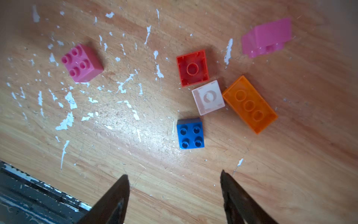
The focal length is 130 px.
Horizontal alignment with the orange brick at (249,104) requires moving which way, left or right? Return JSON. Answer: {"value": "right"}
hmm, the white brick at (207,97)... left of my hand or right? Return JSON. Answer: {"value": "right"}
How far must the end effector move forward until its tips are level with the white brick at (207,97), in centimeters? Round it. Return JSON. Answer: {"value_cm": 8}
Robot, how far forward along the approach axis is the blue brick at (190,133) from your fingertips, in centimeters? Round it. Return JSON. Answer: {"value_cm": 7}
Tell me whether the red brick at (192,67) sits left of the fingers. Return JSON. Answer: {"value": false}
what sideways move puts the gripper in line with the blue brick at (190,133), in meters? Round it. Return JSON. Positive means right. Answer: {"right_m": 0.02}
